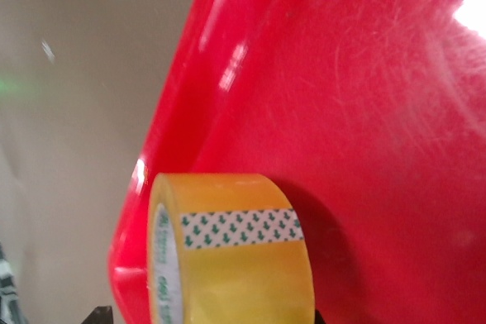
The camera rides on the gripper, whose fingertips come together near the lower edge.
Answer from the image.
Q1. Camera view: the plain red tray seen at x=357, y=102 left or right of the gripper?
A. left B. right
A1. B

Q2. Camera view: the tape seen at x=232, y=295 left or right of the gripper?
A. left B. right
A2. B

